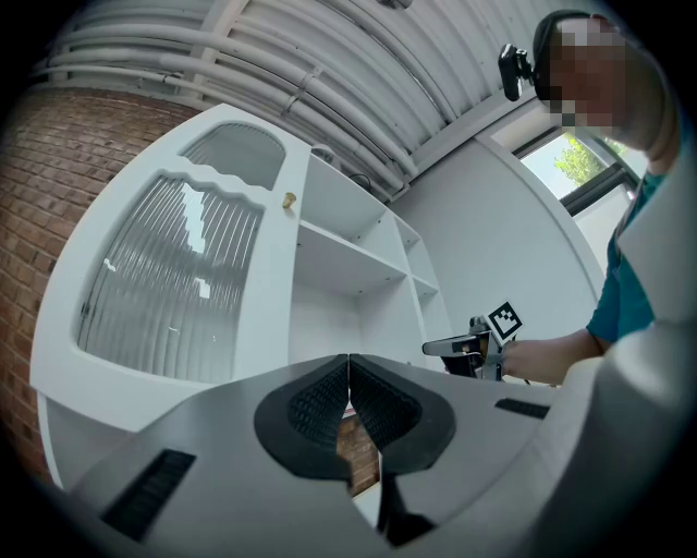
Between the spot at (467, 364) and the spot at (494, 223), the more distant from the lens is the spot at (494, 223).
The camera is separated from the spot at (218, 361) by 0.130 meters.
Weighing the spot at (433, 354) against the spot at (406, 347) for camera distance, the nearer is the spot at (433, 354).
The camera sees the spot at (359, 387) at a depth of 0.093 meters.
